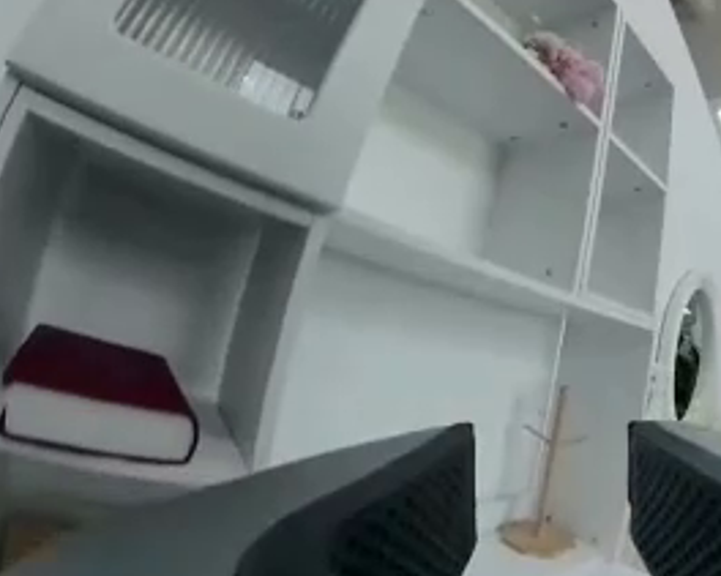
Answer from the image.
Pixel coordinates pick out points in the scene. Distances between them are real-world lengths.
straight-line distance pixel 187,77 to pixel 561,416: 86.6 centimetres
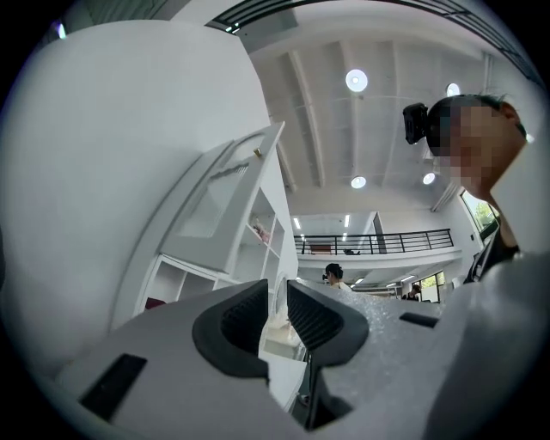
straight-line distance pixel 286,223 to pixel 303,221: 472.8 centimetres
